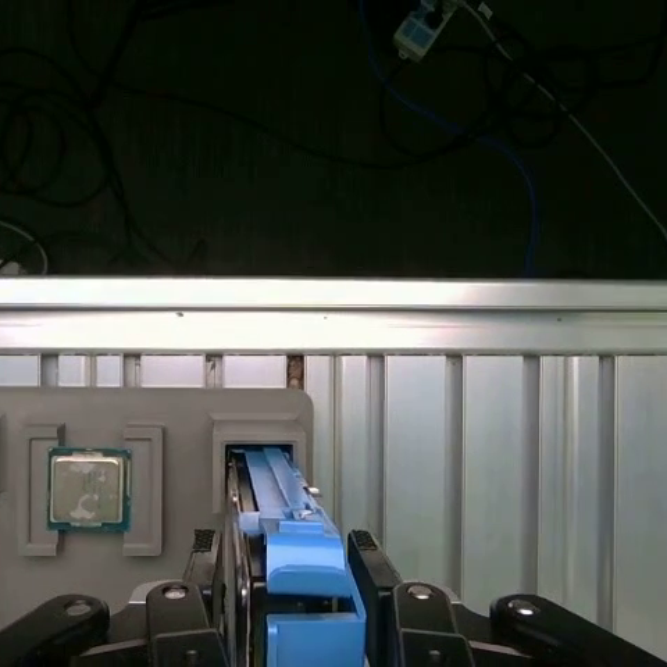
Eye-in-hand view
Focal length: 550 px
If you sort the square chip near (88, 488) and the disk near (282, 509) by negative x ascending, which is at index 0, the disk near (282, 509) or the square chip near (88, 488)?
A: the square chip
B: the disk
B
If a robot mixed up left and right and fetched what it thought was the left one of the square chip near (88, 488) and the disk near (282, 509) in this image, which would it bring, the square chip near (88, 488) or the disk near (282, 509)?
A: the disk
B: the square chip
A
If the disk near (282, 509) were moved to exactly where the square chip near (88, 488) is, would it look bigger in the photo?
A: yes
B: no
B
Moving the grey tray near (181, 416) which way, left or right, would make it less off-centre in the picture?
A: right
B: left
A
